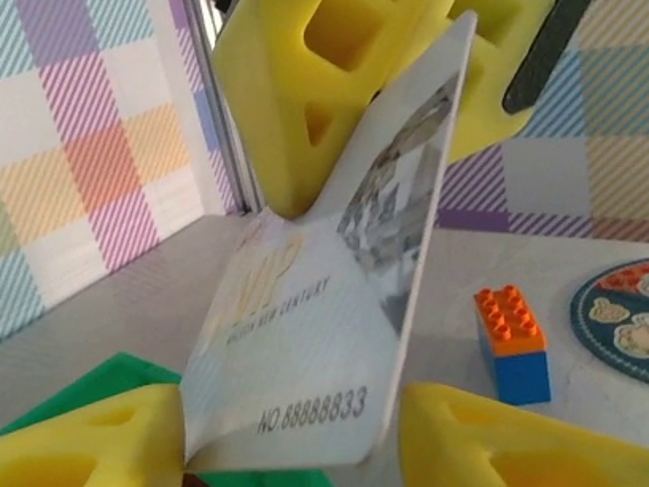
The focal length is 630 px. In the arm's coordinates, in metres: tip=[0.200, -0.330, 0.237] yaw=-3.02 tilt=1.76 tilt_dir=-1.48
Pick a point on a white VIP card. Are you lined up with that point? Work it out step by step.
White VIP card: pixel (291, 373)
Spot straight below the gripper: (290, 419)
Offset right in the picture ~ 0.004 m
Offset up in the picture ~ -0.018 m, after correcting for the viewing angle (in raw pixels, the point is above the landing spot)
Picture right, in the arm's axes = (cos(yaw), sin(yaw)) = (cos(-3.02), sin(-3.02)) = (-0.993, -0.121)
Picture up, in the arm's axes = (-sin(yaw), cos(yaw)) = (0.121, -0.993)
Move = offset right * picture right + offset up * picture up = 0.004 * (-0.993, -0.121) + (-0.018) * (0.121, -0.993) = (-0.006, 0.017) m
New position = tip + move = (0.200, -0.330) + (-0.006, 0.017) = (0.194, -0.313) m
Length of the move = sqrt((-0.006)**2 + 0.017**2) = 0.018 m
Lined up (within 0.02 m)? 0.018 < 0.02, so yes
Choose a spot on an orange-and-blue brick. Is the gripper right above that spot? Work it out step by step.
Orange-and-blue brick: pixel (511, 339)
Spot straight below the gripper: (290, 419)
Offset right in the picture ~ 0.107 m
Offset up in the picture ~ 0.265 m
Picture right, in the arm's axes = (cos(yaw), sin(yaw)) = (cos(-3.02), sin(-3.02)) = (-0.993, -0.121)
Picture up, in the arm's axes = (-sin(yaw), cos(yaw)) = (0.121, -0.993)
Move = offset right * picture right + offset up * picture up = 0.107 * (-0.993, -0.121) + 0.265 * (0.121, -0.993) = (-0.074, -0.276) m
New position = tip + move = (0.200, -0.330) + (-0.074, -0.276) = (0.126, -0.606) m
Length of the move = sqrt((-0.074)**2 + (-0.276)**2) = 0.286 m
Lined up (within 0.02 m)? 0.286 >= 0.02, so no
